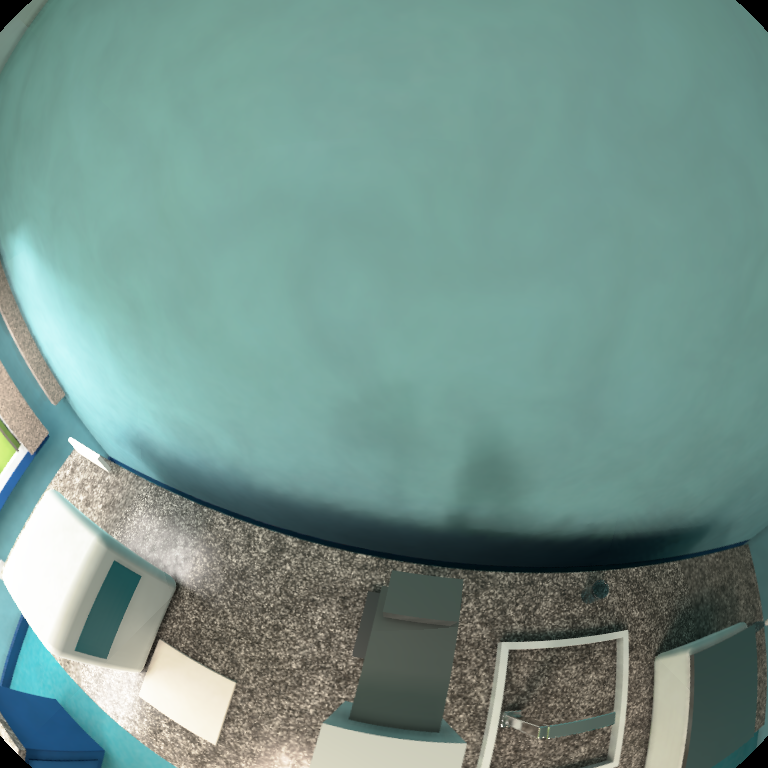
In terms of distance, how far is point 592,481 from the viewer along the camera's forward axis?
937 mm

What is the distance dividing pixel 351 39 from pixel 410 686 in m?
0.955

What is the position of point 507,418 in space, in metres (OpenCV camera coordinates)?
(0.343, 0.096, 0.823)

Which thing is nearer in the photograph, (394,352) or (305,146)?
(305,146)

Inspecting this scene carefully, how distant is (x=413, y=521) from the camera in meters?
1.347

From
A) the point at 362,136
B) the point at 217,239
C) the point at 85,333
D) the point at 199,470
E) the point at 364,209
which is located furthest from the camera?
the point at 199,470

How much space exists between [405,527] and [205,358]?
45.33 inches

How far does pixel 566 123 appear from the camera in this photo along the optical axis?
0.348 metres

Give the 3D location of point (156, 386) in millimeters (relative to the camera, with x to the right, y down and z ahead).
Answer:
(-980, 11, 1107)

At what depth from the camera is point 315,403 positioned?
37.03 inches

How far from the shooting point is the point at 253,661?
665mm

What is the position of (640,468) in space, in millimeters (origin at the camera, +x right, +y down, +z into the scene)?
(935, 308, 847)

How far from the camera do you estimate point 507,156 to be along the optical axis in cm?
42.3

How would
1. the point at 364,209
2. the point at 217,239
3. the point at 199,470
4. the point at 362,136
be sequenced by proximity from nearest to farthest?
the point at 362,136 → the point at 364,209 → the point at 217,239 → the point at 199,470

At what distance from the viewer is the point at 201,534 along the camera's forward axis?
1006mm

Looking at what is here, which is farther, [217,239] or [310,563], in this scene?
[310,563]

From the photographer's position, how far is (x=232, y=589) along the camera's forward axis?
0.856 metres

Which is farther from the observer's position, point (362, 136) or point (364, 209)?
point (364, 209)

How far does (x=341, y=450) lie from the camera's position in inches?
42.34

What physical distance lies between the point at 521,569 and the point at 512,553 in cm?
32.9

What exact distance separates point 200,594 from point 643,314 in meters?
1.583

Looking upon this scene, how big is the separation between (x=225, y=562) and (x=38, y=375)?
6.895 feet

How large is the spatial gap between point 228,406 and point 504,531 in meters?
1.304
